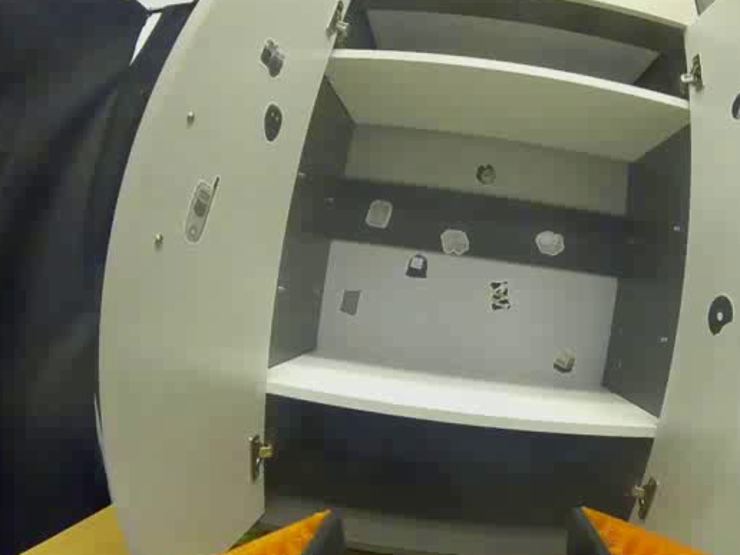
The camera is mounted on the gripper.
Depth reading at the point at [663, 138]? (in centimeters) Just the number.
54
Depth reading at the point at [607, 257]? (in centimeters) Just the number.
69
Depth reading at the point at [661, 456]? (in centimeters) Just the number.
38
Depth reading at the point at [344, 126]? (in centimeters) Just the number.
73
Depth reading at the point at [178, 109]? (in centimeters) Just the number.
27
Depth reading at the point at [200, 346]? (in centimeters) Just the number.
34
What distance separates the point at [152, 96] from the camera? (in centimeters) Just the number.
25
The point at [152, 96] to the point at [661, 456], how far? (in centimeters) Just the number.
58
